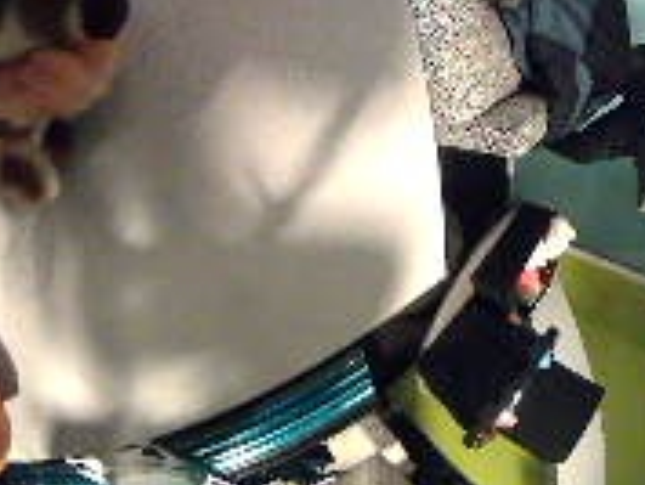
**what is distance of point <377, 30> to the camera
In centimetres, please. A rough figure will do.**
12 centimetres

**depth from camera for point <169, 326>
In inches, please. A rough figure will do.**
5 inches

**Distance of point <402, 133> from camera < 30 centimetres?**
Yes

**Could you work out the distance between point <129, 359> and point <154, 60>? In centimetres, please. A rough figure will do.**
15 centimetres

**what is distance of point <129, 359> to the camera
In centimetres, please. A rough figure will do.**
13 centimetres

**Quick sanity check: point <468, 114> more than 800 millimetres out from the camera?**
No

